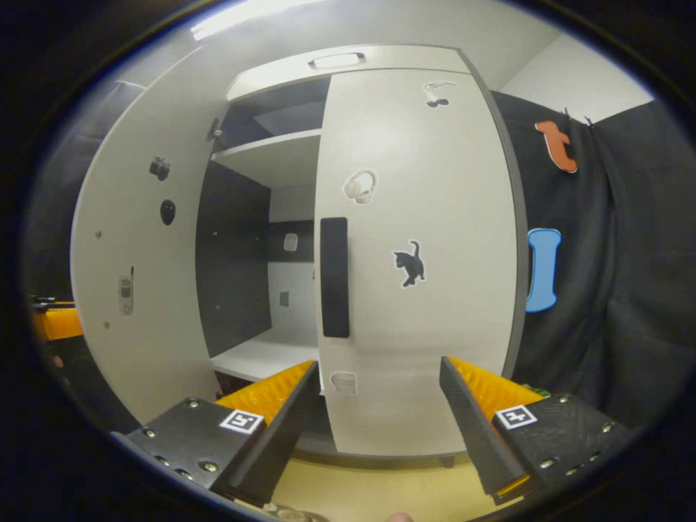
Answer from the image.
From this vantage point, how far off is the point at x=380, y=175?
Roughly 263 mm.
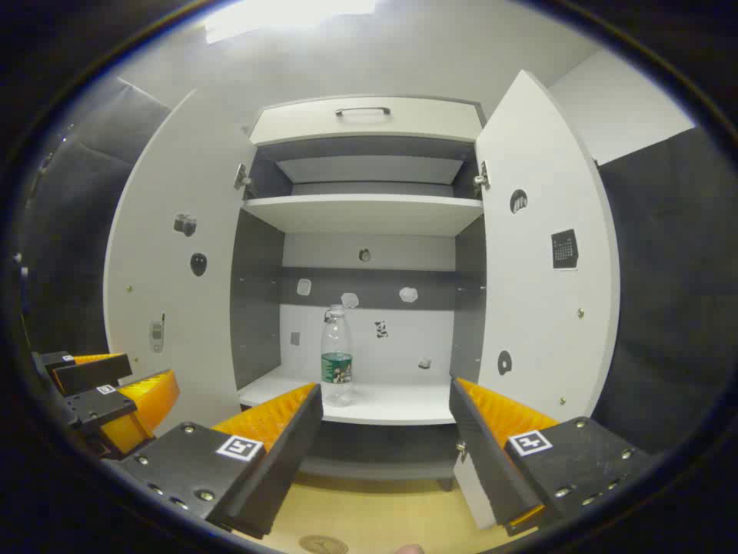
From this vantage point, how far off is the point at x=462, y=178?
Roughly 566 mm.
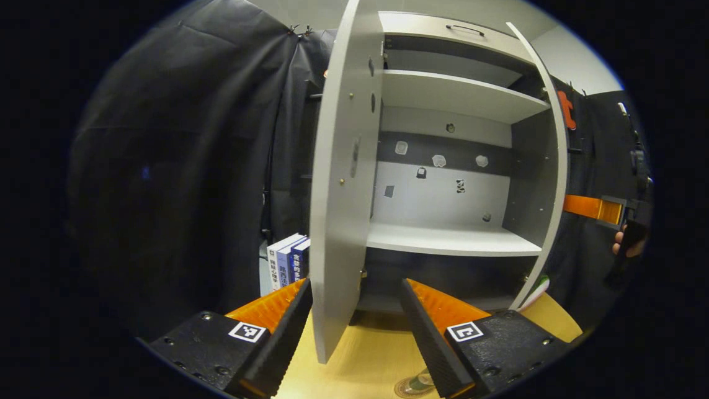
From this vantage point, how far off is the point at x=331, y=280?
Roughly 191 mm.
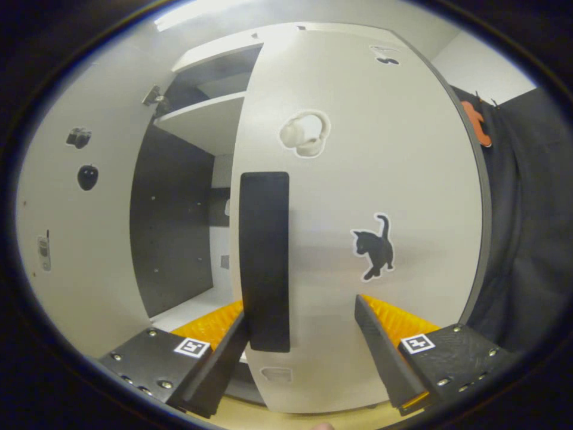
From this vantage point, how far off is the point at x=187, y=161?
Roughly 400 mm.
